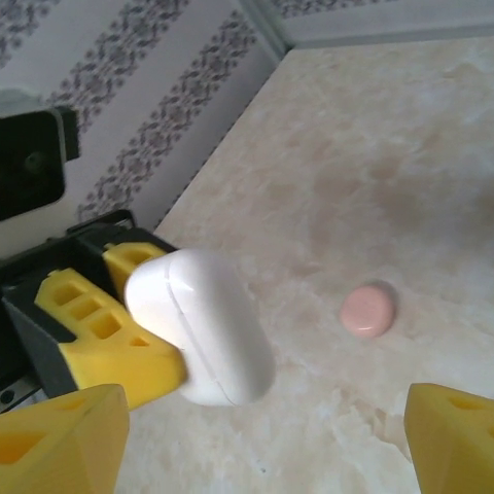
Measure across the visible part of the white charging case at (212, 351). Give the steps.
Real size ≈ 5.5 cm
Edges: (164, 256), (239, 404)
Size in the image = √((239 - 164)² + (404 - 256)²) = 166 px
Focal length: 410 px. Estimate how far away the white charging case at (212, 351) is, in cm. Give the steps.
Depth = focal length × real size / size in the image = 410 × 5.5 / 166 = 13.6 cm
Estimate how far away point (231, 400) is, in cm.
13.7
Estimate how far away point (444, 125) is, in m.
0.441
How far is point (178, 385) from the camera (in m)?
0.140
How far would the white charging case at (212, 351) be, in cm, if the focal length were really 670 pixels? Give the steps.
Depth = focal length × real size / size in the image = 670 × 5.5 / 166 = 22.2 cm
